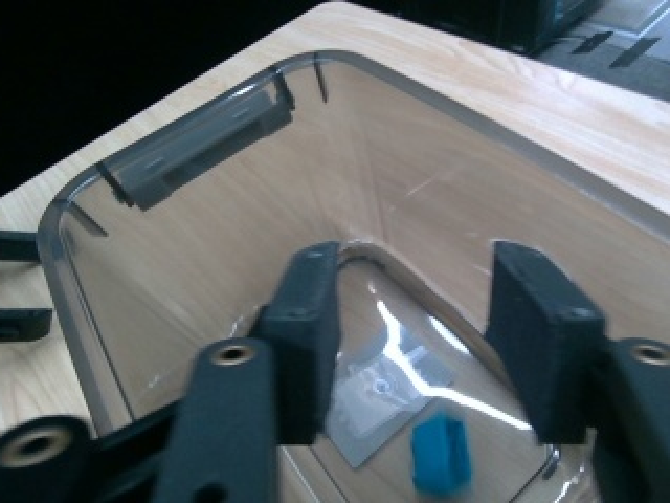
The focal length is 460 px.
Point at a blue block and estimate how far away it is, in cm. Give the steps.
Location: (440, 451)
Edge pixels: (413, 456), (468, 453)
Span in pixels = √((468 − 413)² + (456 − 453)²) = 55 px
True span ≈ 2.6 cm
Distance from the camera = focal length × true span / span in pixels = 460 × 2.6 / 55 = 21.7 cm
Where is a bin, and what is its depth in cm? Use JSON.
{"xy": [195, 135], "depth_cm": 21.9}
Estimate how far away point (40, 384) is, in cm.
29.1
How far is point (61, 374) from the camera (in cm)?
29.3
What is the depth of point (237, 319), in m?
0.30
